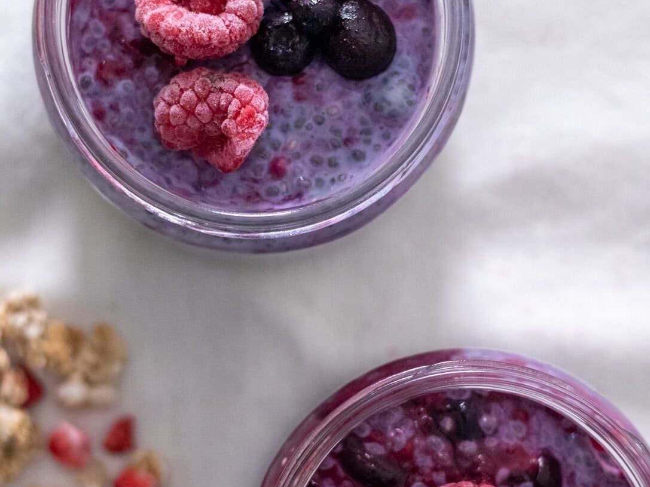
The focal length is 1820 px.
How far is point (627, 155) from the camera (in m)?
0.368
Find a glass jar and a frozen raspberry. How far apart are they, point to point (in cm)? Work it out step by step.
Glass jar: pixel (399, 392), depth ≈ 33.7 cm
Frozen raspberry: pixel (198, 5), depth ≈ 31.9 cm
Gap across the image ≈ 7.7 cm
Depth gap = 33.7 - 31.9 = 1.8 cm
Straight-line distance = sqrt(gap across the image^2 + depth gap^2) = sqrt(7.7^2 + 1.8^2) = 7.9 cm
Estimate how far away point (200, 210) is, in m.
0.330
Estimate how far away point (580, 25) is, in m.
0.366
